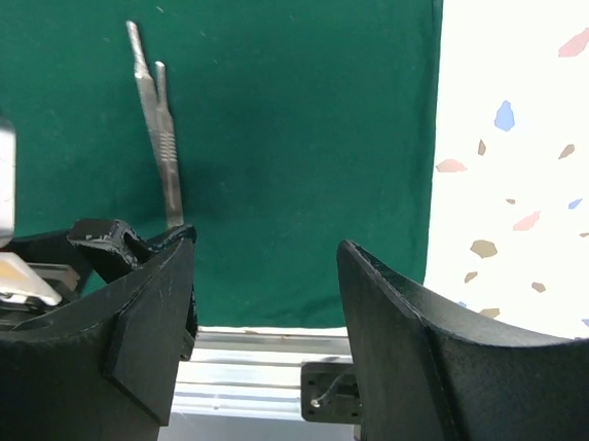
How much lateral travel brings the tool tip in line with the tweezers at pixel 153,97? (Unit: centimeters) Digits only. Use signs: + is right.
-7.4
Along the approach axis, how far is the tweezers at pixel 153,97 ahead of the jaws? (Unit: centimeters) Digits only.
14.0
